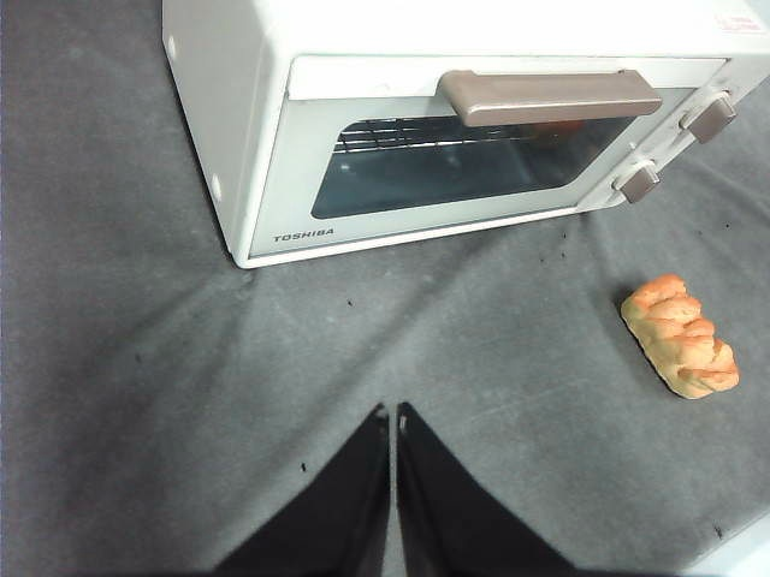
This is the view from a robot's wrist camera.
(1) Camera-frame coordinates of the handle (x right, y up, z forward), in cm?
Solution: (4.2, 8.8, 25.4)
(2) so where's the bread relative to the camera? x, y, z please, in cm, axes x right, y up, z forward.
Solution: (23.7, -5.7, 43.9)
